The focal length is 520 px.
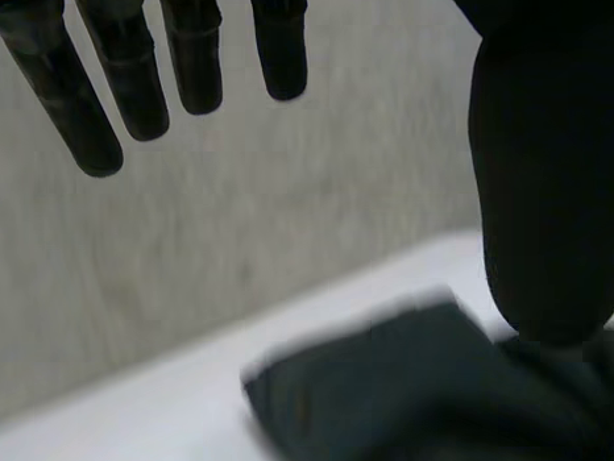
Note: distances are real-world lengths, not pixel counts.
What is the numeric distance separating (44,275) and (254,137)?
0.353 metres

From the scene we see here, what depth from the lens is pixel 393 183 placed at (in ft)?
3.080

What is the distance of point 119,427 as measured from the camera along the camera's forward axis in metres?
0.500

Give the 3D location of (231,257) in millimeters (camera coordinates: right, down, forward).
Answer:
(-112, 40, 758)

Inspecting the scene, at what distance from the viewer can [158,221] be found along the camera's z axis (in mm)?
698

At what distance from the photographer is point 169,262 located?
2.312 feet

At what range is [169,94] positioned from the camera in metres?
0.709

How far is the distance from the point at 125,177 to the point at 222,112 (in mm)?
172

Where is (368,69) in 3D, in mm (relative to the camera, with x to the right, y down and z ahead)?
(105, -277, 910)

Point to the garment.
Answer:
(498,453)

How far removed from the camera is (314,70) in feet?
2.775

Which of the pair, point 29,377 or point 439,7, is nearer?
point 29,377

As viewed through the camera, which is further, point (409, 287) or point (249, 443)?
point (409, 287)

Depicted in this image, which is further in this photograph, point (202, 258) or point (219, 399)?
point (202, 258)

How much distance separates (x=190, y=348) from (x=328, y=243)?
0.940ft

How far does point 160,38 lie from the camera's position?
2.305ft

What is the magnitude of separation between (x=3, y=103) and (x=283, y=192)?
15.50 inches

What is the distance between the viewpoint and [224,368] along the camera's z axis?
1.937 ft
